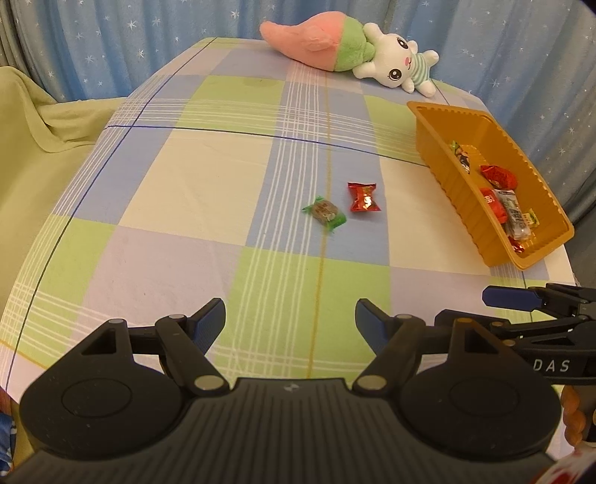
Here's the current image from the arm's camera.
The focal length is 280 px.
By my estimate, the point at (300,260) is 27 cm from the camera.
Along the camera's viewing axis, the point at (353,252) is 28 cm out.
Of the point at (66,282) and the point at (481,334), the camera is closer to the point at (481,334).
The point at (198,247) is at a depth of 26 cm.
